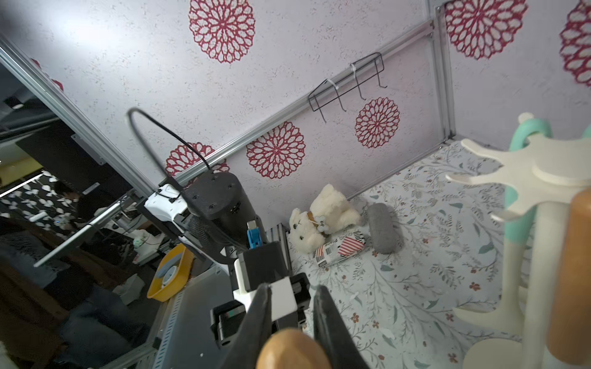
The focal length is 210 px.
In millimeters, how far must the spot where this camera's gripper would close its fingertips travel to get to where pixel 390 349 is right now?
455

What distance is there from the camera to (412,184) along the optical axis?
0.686 metres

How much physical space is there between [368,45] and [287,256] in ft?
2.258

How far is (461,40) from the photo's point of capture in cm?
59.5

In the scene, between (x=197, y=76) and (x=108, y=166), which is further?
(x=108, y=166)

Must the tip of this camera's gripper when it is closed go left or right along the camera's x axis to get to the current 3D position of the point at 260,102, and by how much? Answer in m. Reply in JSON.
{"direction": "left", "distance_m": 0.103}

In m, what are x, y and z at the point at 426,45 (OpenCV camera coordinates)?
(0.425, -0.405, 0.659)

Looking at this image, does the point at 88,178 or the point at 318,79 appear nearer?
the point at 318,79

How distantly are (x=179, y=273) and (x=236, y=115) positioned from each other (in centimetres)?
66.3

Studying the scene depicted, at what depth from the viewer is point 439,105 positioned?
758 millimetres

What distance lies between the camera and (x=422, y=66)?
69.0cm

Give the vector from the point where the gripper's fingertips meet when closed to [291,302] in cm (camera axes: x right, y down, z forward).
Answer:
(-0.2, 2.0, 3.3)

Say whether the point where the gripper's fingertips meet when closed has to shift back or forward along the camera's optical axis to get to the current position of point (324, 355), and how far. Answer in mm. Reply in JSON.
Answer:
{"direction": "back", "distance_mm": 33}

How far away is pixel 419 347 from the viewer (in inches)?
15.50

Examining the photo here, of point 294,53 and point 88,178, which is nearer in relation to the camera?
point 294,53

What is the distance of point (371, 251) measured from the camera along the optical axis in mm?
586

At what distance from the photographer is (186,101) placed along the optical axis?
62.0 centimetres

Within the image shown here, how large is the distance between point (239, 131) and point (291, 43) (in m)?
0.291

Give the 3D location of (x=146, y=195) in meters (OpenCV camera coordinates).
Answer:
(-0.499, 0.048, 0.701)

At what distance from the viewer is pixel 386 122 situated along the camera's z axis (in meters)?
0.758

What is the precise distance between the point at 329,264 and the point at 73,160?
34.82 inches

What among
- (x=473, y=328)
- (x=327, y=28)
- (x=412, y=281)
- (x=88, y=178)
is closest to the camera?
(x=473, y=328)

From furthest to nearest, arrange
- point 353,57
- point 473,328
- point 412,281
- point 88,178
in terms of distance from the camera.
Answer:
point 88,178 > point 353,57 > point 412,281 > point 473,328

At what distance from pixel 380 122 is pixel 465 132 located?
30.1cm

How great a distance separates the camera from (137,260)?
1.233 meters

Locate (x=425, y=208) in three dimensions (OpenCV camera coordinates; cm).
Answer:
(38.6, 7.5, 60.1)

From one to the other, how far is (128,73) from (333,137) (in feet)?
2.100
